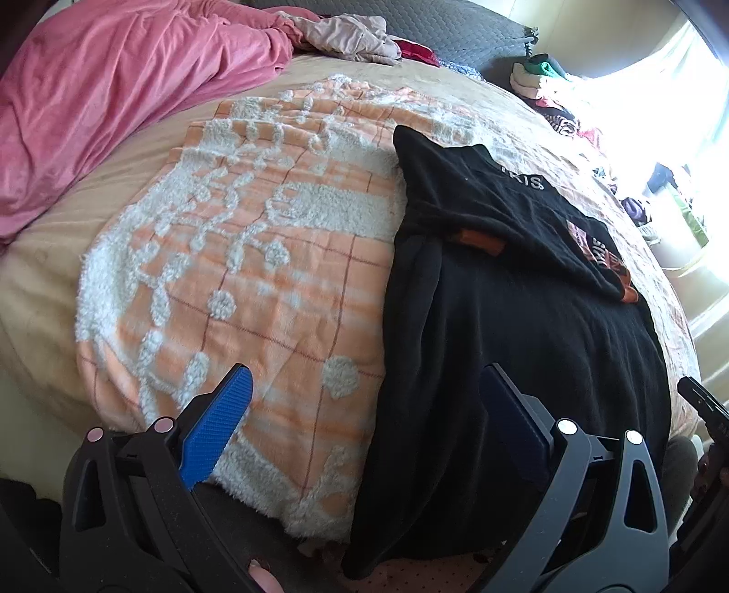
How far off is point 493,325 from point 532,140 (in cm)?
75.0

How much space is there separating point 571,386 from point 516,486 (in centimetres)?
8.6

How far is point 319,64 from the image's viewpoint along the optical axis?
0.680 metres

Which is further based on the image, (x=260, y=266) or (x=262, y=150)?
(x=262, y=150)

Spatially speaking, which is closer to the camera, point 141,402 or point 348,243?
point 141,402

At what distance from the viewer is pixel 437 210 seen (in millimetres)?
210

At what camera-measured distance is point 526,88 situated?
1.235 m

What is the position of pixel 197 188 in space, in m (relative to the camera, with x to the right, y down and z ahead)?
(-0.159, -0.099, 0.223)

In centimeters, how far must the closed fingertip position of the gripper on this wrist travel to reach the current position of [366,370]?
3.1

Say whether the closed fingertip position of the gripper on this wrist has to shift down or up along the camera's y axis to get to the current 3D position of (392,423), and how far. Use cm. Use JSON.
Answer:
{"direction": "down", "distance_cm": 3.3}

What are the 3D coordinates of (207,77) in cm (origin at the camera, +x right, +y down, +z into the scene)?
(-28.9, -39.4, 34.4)

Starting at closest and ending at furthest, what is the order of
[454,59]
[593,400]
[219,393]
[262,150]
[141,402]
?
[219,393] → [141,402] → [593,400] → [262,150] → [454,59]

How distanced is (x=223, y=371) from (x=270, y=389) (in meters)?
0.029

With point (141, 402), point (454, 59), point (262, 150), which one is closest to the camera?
point (141, 402)

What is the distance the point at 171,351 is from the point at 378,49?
3.991 ft

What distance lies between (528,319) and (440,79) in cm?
115.7

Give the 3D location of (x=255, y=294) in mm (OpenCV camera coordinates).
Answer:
(-66, 2, 164)

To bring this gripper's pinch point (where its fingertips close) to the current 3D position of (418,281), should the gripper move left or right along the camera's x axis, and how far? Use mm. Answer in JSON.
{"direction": "right", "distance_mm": 34}

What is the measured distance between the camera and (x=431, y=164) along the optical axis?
253 mm

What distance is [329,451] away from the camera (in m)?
0.138

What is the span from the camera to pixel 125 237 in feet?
0.541

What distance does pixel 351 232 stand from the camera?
0.704ft

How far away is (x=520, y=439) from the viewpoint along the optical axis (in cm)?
7.1

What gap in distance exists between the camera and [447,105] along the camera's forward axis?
540 millimetres

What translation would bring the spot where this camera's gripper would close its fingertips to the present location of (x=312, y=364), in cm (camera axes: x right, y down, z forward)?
(-2.8, 0.6, 2.1)

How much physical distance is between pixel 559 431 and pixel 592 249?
34.6 cm

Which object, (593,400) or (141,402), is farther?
(593,400)
